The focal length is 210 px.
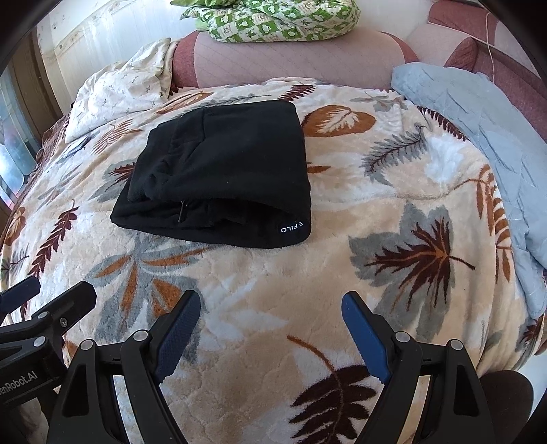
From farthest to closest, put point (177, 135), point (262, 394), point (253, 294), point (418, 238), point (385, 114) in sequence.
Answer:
point (385, 114), point (177, 135), point (418, 238), point (253, 294), point (262, 394)

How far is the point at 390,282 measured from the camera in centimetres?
14.8

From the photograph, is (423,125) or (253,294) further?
(423,125)

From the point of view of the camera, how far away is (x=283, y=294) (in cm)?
14.7

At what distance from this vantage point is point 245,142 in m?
0.167

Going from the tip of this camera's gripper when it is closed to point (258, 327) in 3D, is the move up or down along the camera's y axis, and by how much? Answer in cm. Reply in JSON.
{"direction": "down", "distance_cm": 2.6}

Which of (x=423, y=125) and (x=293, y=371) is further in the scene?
(x=423, y=125)

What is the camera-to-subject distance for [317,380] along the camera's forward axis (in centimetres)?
11.3

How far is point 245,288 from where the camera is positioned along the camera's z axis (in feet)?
0.496

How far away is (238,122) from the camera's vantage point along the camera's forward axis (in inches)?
7.50

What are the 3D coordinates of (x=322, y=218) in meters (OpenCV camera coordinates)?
(0.047, -0.015, 0.186)

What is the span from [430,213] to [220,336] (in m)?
0.241

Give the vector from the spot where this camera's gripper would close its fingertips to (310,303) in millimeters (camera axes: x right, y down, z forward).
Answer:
(28, 12, 13)

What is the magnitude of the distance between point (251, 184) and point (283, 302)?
85 mm

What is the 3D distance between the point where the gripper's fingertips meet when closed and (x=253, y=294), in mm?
24

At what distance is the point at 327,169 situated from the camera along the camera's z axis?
22.7 cm

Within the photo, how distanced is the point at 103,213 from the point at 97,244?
48mm

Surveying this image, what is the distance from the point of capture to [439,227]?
0.571ft

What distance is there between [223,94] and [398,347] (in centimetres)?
53.9

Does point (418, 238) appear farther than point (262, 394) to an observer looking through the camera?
Yes

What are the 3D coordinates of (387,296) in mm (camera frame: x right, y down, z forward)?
(92, 48, 141)

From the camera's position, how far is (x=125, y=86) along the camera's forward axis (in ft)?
1.178

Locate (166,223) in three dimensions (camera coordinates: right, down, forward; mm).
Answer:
(-92, -11, 170)

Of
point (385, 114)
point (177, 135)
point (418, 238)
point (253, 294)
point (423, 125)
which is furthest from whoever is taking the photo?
point (385, 114)

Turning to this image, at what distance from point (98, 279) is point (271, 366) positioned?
0.603ft

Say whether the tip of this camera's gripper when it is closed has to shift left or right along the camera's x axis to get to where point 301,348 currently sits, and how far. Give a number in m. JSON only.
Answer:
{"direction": "right", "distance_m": 0.020}

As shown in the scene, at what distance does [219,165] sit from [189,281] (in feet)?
0.307
